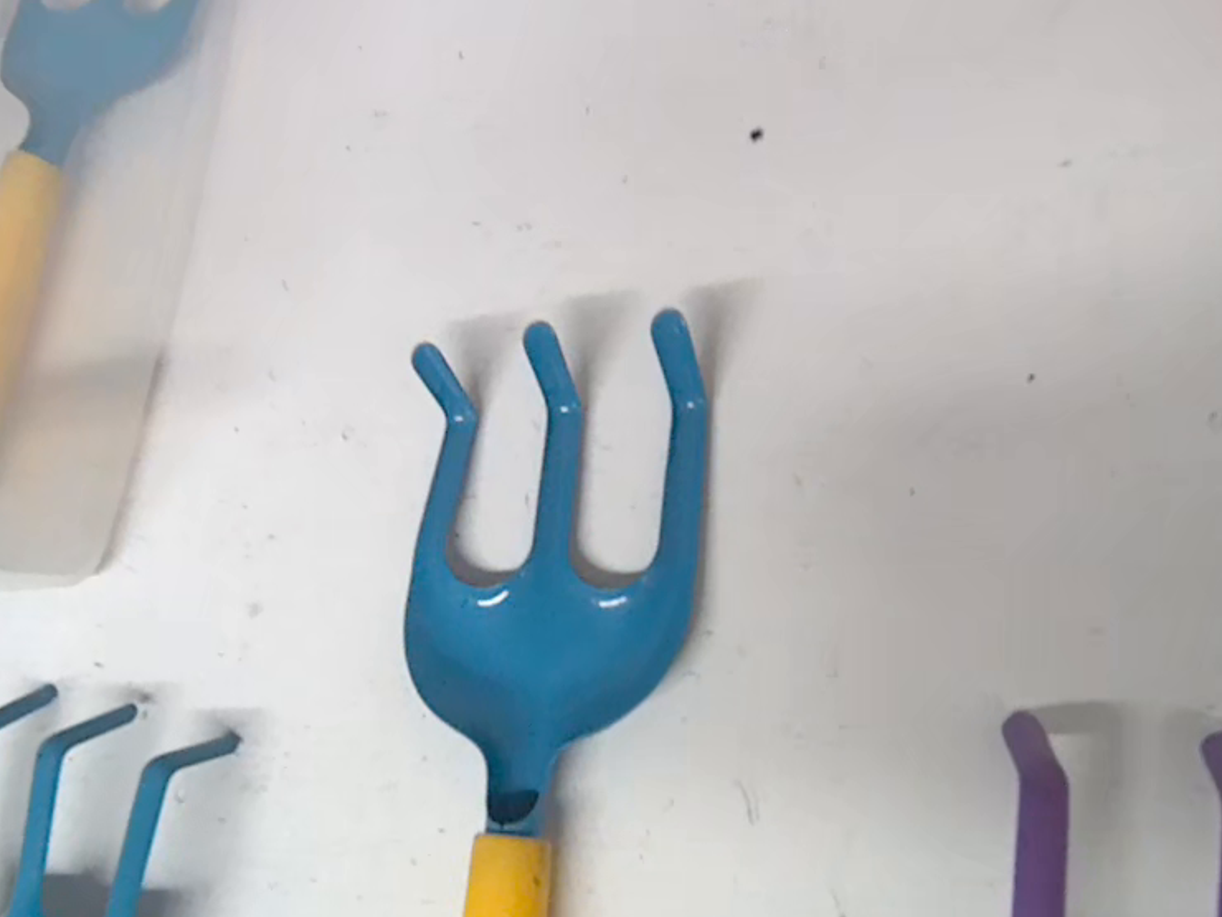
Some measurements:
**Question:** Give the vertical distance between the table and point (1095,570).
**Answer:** 0.0 inches

